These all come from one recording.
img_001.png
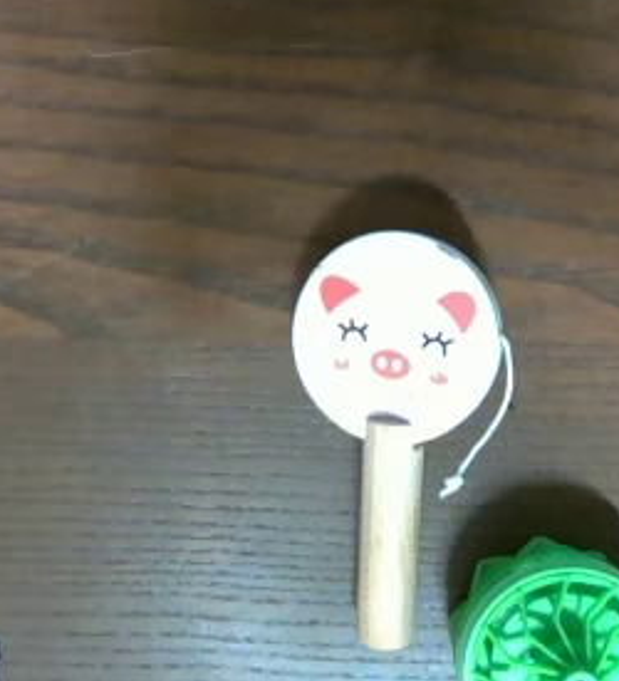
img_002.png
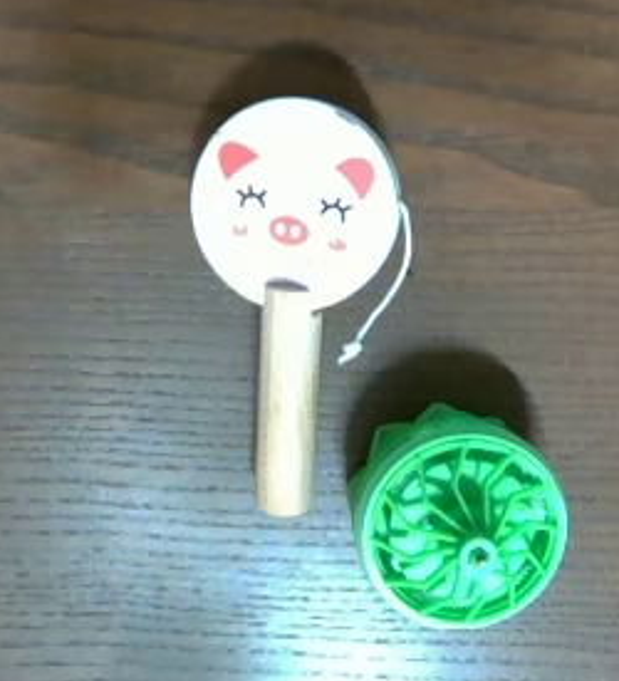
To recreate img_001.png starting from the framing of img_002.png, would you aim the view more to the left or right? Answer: left
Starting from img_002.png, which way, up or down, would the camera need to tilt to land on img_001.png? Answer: up
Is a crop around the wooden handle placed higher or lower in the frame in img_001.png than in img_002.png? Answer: lower
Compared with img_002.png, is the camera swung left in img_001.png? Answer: yes
